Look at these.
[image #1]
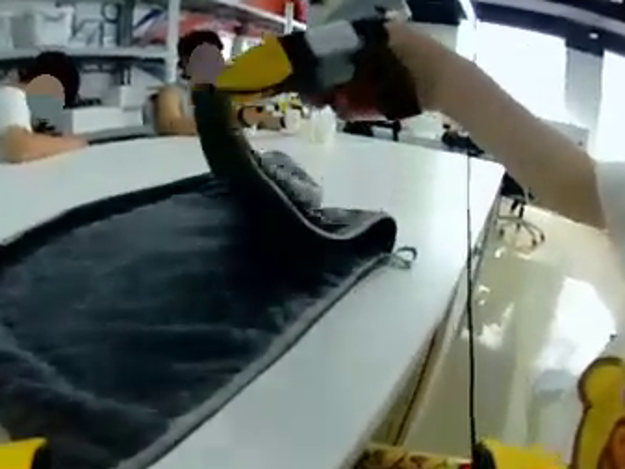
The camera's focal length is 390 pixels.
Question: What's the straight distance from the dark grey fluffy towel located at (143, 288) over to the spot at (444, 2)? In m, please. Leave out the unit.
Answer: 7.248

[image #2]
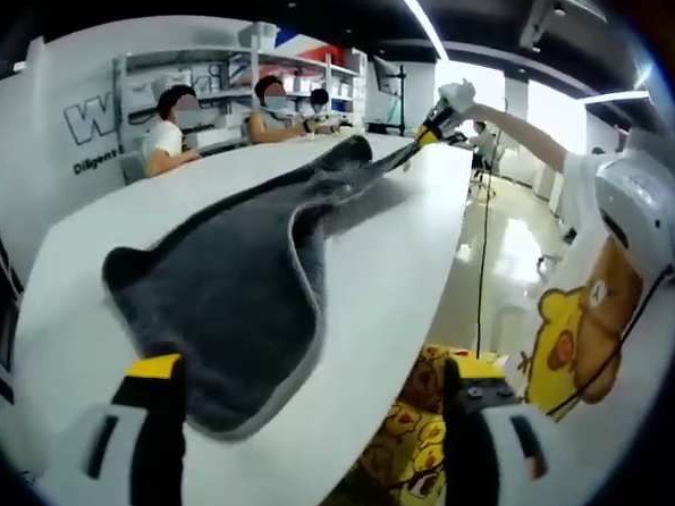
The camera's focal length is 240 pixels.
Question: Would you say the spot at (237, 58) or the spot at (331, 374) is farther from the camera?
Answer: spot at (237, 58)

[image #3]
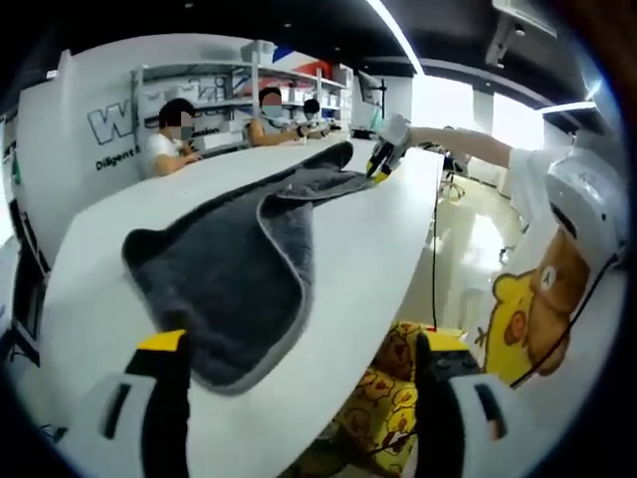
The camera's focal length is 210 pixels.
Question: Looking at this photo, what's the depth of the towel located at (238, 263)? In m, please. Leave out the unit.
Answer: 0.259

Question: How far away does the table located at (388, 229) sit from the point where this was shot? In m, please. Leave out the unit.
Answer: 0.350

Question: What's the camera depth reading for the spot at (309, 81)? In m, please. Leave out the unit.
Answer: 3.612

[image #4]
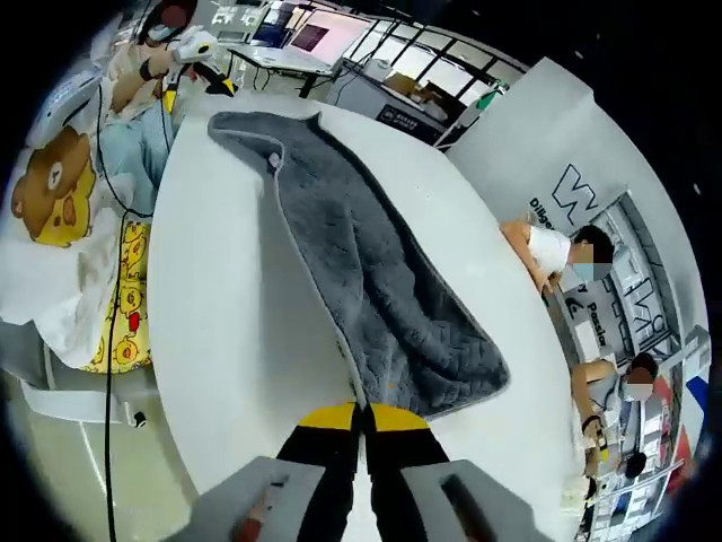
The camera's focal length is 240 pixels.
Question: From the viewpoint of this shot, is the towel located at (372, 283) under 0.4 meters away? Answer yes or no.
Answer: yes

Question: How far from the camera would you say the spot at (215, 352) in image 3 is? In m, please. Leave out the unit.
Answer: 0.149

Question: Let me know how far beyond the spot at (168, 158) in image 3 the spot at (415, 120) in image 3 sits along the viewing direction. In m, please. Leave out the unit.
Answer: 4.279

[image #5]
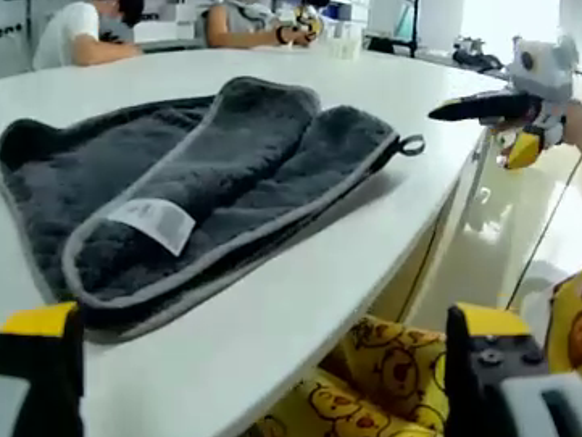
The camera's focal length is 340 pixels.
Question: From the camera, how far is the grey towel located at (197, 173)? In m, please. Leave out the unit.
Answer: 0.243

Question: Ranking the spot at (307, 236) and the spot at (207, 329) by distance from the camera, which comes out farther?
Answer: spot at (307, 236)

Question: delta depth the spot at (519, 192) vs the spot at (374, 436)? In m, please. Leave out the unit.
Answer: 1.948

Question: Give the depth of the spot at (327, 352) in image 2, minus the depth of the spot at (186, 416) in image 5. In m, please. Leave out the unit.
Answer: 0.058

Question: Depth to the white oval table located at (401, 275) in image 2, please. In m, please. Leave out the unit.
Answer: 0.278

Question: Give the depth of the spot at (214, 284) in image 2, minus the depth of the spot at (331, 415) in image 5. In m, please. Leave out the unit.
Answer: -0.143

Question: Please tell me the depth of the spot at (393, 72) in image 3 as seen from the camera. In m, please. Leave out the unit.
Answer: 4.582

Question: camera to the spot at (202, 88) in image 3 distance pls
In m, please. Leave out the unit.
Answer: 2.280

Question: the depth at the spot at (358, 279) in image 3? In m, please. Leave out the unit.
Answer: 0.245

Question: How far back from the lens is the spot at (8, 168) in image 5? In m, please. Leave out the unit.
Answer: 0.260

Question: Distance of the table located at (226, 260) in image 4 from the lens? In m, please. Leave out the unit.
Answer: 0.241

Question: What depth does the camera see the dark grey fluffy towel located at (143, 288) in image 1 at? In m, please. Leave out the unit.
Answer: 0.280

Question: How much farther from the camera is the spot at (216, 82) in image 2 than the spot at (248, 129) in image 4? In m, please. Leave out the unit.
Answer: 2.084

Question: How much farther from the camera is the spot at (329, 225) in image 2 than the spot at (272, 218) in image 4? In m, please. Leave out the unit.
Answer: 0.077

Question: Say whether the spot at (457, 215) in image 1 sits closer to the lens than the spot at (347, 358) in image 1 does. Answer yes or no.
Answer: no

